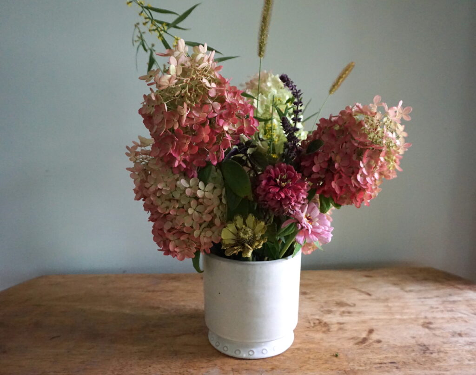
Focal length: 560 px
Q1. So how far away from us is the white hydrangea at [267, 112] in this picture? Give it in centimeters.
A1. 89.1 cm

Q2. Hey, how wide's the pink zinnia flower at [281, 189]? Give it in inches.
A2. 2.9 in

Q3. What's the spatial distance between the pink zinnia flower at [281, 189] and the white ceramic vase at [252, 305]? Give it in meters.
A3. 0.215 m

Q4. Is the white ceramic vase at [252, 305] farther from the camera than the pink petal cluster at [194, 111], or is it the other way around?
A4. The white ceramic vase

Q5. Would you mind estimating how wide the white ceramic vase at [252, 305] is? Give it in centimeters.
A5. 15.0 cm

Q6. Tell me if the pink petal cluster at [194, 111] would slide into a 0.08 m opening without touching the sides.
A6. No

